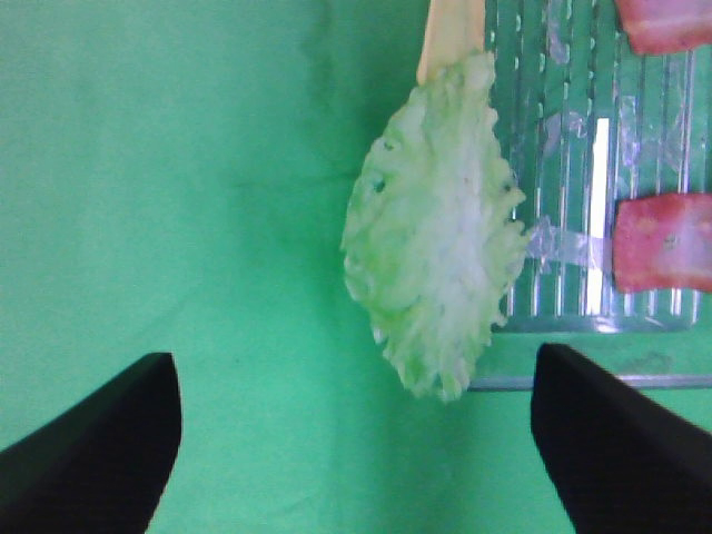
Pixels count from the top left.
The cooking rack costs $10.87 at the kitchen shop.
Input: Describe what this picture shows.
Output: A frilly, lettuce-like leaf lies on a green surface beside a metal rack with reddish pieces on it, with two dark gripper fingers at the bottom corners.
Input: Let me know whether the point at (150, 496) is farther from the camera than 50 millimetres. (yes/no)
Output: yes
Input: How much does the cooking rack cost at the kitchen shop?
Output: $10.87
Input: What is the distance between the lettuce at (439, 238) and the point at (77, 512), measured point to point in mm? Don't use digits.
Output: one hundred thirty-four millimetres
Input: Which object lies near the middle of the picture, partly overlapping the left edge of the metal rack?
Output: It is a pale green, frilly-edged piece that looks like a lettuce leaf.
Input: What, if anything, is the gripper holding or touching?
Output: The gripper does not appear to be holding or touching anything.
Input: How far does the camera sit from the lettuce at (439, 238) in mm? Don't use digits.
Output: one hundred eighty-seven millimetres
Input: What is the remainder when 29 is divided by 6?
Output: The remainder is 5.
